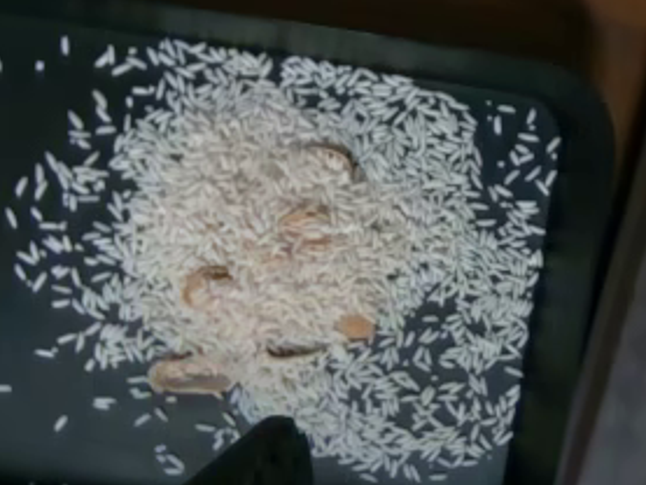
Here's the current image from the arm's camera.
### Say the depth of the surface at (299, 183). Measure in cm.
approx. 25.5 cm

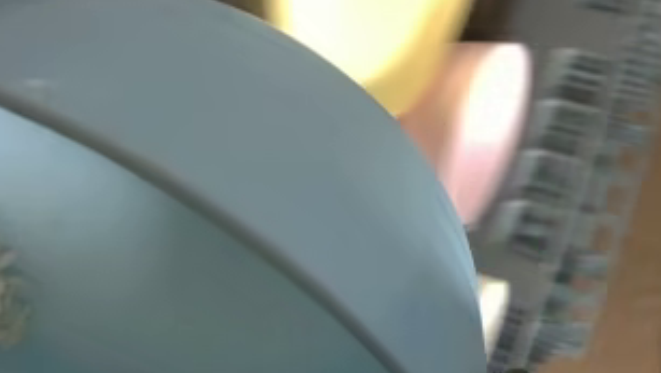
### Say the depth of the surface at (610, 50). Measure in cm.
approx. 48.1 cm

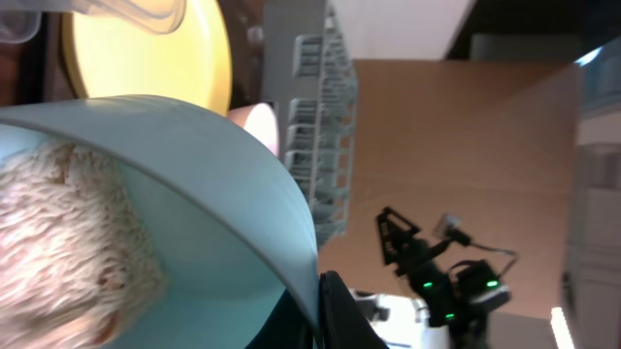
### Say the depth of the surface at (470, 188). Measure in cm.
approx. 101.8 cm

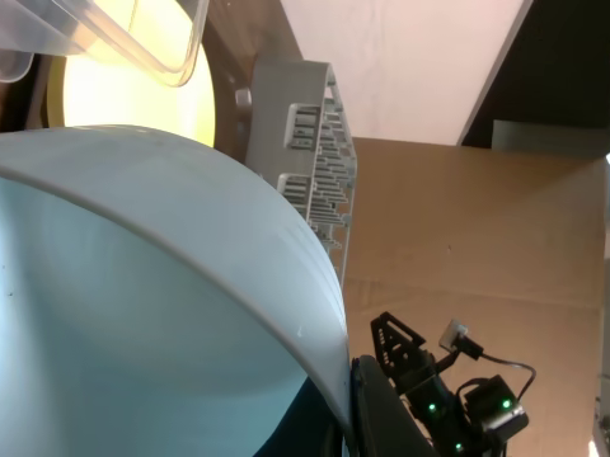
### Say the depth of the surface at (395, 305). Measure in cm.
approx. 111.4 cm

